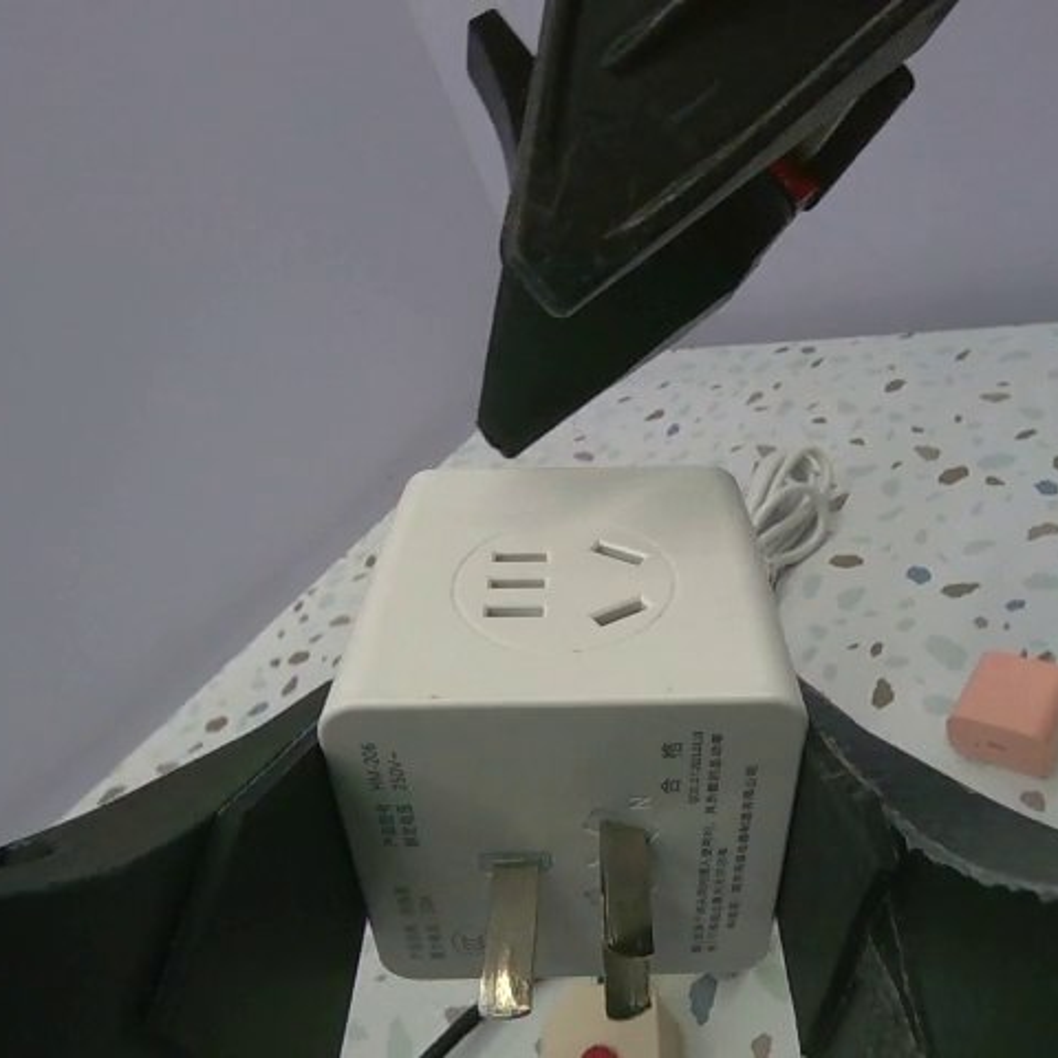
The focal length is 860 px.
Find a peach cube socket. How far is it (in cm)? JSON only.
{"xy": [1012, 715], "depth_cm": 35.5}
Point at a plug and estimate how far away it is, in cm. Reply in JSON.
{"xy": [567, 673], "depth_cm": 10.4}
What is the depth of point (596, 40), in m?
0.120
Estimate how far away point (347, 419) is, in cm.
77.0
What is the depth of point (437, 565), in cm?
12.2
